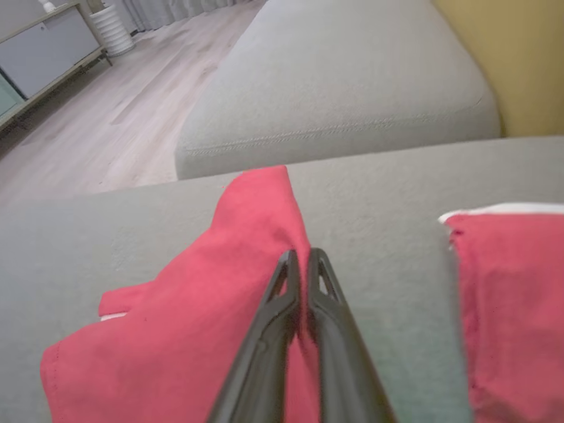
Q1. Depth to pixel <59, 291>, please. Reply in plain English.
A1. Seen from the camera, pixel <59, 291> lies at a depth of 0.9 ft.

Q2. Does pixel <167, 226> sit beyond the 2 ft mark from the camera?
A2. No.

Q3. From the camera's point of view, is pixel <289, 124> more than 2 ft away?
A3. No.

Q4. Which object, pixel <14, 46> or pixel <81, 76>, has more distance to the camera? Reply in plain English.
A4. Of the pair pixel <14, 46> and pixel <81, 76>, the one farther out is pixel <81, 76>.

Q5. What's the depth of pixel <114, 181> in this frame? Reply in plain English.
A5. The depth of pixel <114, 181> is 4.0 ft.

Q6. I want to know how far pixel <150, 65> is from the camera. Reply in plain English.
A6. The distance from the camera to pixel <150, 65> is 7.6 ft.

